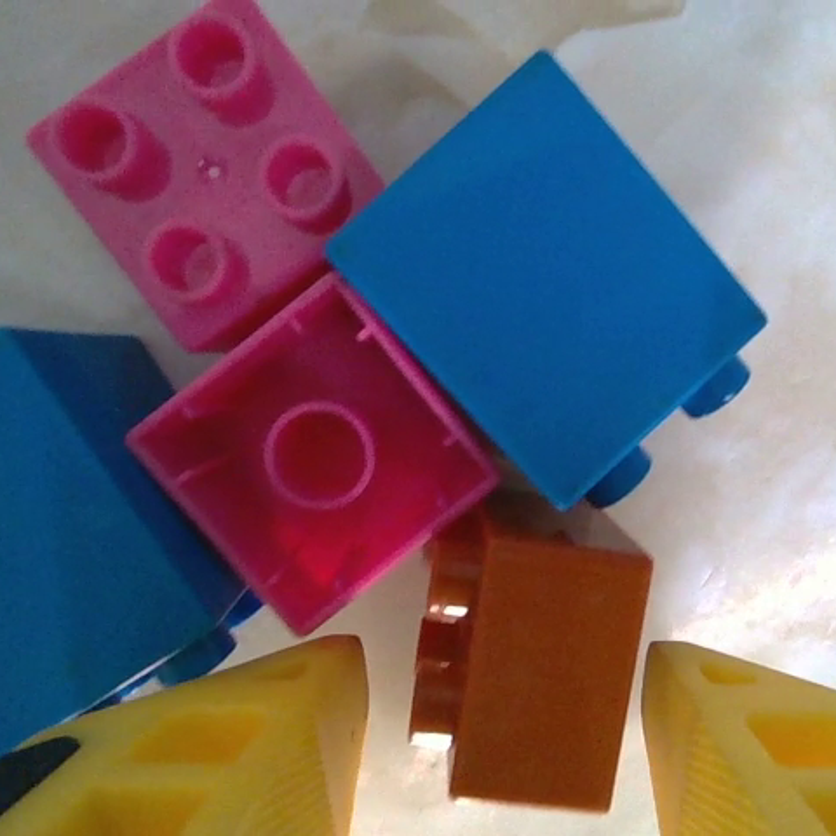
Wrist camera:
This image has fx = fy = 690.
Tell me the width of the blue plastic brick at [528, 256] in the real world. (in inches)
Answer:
Something like 1.5 inches.
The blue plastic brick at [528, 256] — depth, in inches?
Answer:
Estimated at 2.9 inches.
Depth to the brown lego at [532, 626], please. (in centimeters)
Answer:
It's 7.7 centimeters away.
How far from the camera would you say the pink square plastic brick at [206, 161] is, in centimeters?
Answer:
The depth is 7.8 centimeters.
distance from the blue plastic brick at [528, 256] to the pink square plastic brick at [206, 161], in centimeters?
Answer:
About 3.9 centimeters apart.
